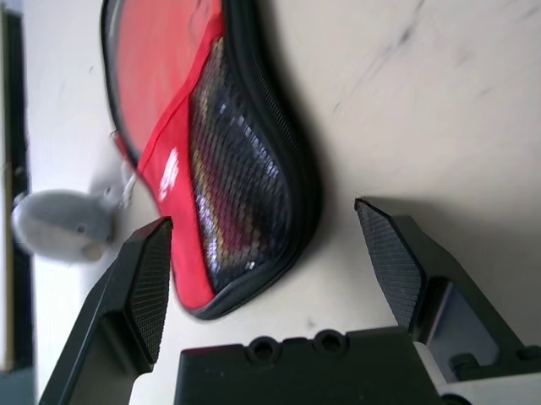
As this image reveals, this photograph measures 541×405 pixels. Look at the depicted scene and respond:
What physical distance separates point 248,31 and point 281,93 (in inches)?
1.31

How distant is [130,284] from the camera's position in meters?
0.084

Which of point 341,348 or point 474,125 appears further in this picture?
point 474,125

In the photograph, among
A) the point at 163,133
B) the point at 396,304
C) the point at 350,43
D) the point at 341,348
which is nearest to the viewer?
the point at 341,348

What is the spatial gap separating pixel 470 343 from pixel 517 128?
0.066m

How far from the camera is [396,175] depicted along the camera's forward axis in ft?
0.413

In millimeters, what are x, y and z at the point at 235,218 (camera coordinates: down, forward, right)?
(8, 166, -15)

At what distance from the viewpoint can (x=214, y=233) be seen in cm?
17.8

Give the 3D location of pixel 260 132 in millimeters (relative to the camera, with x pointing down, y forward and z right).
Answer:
(-31, 151, -2)

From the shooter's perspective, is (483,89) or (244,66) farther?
(244,66)

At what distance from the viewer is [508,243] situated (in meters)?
0.101

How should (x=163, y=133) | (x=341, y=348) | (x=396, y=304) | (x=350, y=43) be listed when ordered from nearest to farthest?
(x=341, y=348), (x=396, y=304), (x=350, y=43), (x=163, y=133)

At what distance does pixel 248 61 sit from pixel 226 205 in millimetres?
71

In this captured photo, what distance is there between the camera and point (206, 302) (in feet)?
0.611

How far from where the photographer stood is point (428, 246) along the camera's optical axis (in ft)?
0.299

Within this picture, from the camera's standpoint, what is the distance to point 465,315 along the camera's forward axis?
0.246 ft

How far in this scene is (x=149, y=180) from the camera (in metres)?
0.240

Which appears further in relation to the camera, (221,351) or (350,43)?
(350,43)

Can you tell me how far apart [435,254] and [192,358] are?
0.217ft

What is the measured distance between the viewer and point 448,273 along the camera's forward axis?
0.082 metres

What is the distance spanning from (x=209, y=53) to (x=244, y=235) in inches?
3.91

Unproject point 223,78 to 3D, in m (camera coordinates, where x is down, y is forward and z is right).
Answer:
(-0.063, 0.168, -0.021)
